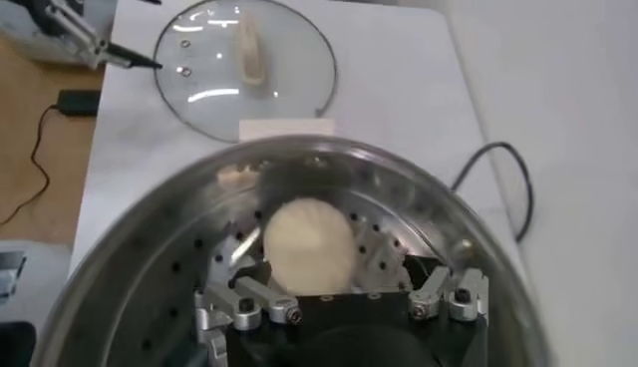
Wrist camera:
Roughly how far is the surface at (33, 116) from the surface at (328, 124) in the actual scene? Roughly is fine. Don't use digits.
fifty-six inches
Distance of the surface at (3, 126) from the lens? Roughly is fine. Don't use digits.
forty-five inches
Depth estimate for the surface at (328, 124), please. Roughly is fine. Don't use digits.
eleven inches
What is the range offset of the surface at (469, 127) behind the surface at (421, 193)? Roughly is fine. Don't use digits.
twelve inches
